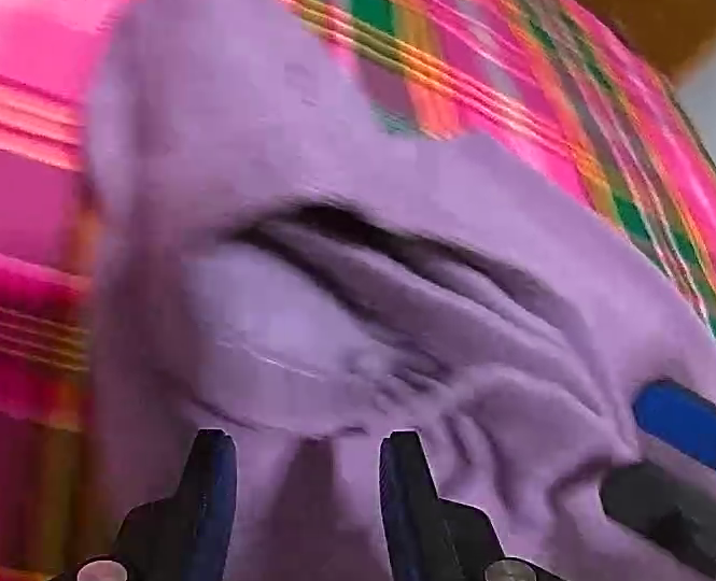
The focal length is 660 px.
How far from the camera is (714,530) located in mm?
140

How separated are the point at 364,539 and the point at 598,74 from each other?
0.526 metres

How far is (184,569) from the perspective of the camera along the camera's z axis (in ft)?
0.272

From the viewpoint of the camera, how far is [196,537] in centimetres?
9.0

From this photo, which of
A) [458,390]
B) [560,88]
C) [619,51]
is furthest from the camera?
[619,51]

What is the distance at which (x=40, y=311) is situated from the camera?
0.502 feet

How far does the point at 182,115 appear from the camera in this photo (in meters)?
0.147

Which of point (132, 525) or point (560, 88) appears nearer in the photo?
point (132, 525)

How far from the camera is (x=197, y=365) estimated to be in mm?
128

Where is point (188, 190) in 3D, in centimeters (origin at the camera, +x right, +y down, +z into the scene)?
(-3.5, -2.1, 13.5)

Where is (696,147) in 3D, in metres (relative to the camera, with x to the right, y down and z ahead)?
(0.372, -0.153, 0.649)

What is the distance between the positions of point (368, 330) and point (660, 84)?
0.713 meters

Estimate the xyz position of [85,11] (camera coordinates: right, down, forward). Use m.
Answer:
(-0.101, -0.105, 0.218)

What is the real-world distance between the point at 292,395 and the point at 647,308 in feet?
0.703

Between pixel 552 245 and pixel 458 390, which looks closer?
pixel 458 390

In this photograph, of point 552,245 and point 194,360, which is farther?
point 552,245

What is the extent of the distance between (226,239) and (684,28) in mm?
1277

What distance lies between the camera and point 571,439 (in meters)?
0.180

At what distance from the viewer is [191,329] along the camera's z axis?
127mm

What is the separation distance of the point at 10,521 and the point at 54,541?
11 millimetres

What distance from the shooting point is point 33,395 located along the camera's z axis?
0.465 ft

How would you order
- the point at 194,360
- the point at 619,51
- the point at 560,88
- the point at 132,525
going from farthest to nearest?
the point at 619,51, the point at 560,88, the point at 194,360, the point at 132,525

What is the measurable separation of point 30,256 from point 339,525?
0.339ft
